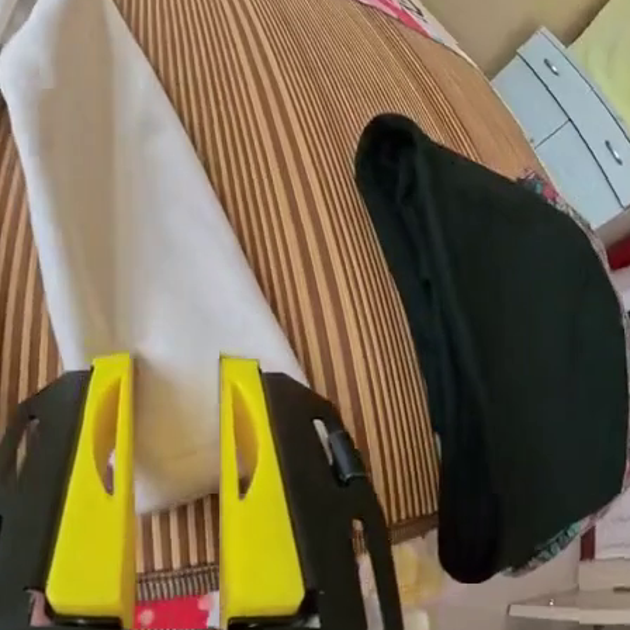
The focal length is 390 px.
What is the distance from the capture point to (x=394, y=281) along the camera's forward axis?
0.323m

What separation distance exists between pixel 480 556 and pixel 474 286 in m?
0.175

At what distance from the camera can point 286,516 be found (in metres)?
0.071

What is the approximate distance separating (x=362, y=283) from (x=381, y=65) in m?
0.417

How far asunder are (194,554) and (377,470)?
12.2cm

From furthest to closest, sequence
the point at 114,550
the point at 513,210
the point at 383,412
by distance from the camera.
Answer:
the point at 513,210 > the point at 383,412 > the point at 114,550

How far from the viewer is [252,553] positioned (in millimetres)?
62

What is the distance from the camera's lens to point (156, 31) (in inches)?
11.95

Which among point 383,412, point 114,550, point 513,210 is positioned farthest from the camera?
point 513,210

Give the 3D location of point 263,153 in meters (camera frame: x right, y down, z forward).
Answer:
(-0.033, -0.124, 0.294)

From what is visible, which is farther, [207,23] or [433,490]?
[207,23]

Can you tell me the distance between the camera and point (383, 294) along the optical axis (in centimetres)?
30.3

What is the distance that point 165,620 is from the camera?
0.420ft

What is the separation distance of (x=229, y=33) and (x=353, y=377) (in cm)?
37.2

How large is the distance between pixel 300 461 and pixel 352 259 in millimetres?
223

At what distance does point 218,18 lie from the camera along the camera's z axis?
1.222 ft

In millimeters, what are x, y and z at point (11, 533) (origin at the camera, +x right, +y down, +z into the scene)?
(-52, 39, 48)

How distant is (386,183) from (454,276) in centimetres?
11.5

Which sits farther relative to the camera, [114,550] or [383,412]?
[383,412]

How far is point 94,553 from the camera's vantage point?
5.2 cm

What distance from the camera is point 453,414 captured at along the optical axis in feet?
0.882

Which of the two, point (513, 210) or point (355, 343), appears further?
point (513, 210)

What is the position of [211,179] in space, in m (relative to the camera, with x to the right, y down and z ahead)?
(-0.063, -0.091, 0.249)
